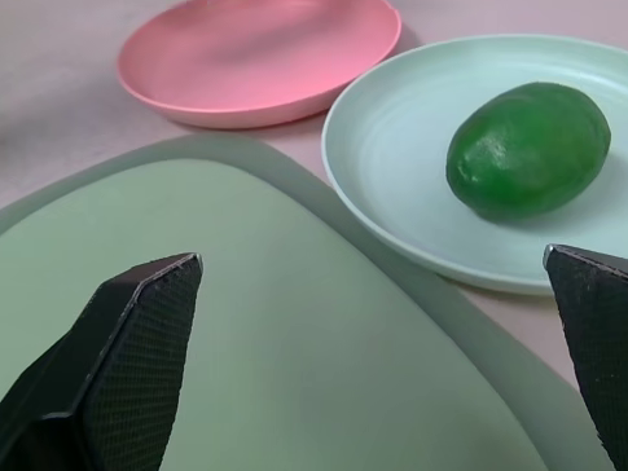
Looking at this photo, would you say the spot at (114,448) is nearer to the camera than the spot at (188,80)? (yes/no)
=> yes
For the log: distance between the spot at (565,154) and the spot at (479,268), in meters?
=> 0.055 meters
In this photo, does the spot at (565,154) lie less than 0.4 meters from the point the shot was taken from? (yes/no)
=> yes
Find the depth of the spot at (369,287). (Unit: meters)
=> 0.214 meters
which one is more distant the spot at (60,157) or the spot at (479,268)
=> the spot at (60,157)
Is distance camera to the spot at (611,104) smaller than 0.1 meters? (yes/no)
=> no
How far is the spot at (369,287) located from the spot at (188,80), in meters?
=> 0.222 meters
